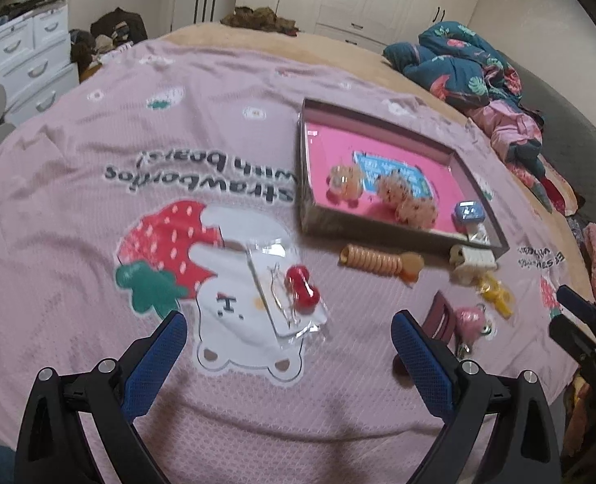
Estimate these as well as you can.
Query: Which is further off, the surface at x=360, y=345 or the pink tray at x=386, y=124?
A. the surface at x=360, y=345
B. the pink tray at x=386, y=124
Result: B.
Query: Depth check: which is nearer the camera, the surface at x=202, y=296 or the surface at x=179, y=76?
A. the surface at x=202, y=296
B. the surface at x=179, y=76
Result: A.
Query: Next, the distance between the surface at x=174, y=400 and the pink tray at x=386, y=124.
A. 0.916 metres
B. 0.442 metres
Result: B.
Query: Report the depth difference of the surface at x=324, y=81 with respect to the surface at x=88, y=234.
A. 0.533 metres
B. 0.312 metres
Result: B.
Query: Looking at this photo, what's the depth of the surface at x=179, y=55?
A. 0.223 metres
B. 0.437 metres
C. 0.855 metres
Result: B.
